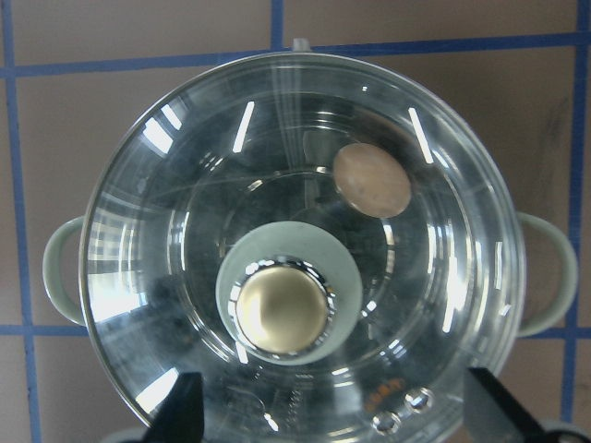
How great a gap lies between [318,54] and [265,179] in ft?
0.38

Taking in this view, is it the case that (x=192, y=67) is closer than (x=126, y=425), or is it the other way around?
(x=192, y=67)

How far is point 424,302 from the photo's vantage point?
0.29 metres

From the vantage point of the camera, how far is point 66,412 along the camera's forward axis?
1.318ft

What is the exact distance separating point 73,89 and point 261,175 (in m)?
0.20

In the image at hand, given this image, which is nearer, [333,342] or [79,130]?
[333,342]

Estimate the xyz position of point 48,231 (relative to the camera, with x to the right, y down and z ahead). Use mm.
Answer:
(-231, 11, 389)

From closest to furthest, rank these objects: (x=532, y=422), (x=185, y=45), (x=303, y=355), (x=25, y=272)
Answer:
(x=532, y=422) → (x=303, y=355) → (x=185, y=45) → (x=25, y=272)

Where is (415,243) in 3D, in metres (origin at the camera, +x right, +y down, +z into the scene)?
(0.080, 0.017, 0.299)

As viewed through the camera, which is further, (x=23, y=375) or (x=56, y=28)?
(x=23, y=375)

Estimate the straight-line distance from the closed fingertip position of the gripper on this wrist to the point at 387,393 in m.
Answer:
0.13

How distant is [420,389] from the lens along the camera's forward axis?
0.828 feet

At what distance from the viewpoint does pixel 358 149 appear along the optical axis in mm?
286

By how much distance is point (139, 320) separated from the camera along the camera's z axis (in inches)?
10.44

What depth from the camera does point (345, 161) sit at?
0.29m

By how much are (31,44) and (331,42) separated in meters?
0.27

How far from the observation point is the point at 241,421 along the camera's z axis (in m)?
0.26

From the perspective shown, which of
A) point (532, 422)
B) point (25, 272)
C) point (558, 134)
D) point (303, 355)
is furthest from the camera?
point (25, 272)

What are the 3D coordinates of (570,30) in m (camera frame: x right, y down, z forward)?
(0.210, -0.147, 0.331)

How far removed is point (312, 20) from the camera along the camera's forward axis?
35.0 centimetres

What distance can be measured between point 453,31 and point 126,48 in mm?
274

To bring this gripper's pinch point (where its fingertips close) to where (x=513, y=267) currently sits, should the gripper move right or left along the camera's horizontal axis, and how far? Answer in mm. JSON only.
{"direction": "right", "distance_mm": 101}

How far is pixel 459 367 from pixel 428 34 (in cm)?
25.4

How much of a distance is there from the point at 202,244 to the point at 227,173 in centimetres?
5.5

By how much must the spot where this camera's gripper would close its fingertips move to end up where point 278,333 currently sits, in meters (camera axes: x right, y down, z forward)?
(-0.020, -0.014, 0.011)

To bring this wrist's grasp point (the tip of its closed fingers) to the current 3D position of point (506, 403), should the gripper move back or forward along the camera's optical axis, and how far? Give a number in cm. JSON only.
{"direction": "back", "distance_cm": 4.1}

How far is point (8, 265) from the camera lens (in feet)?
1.30
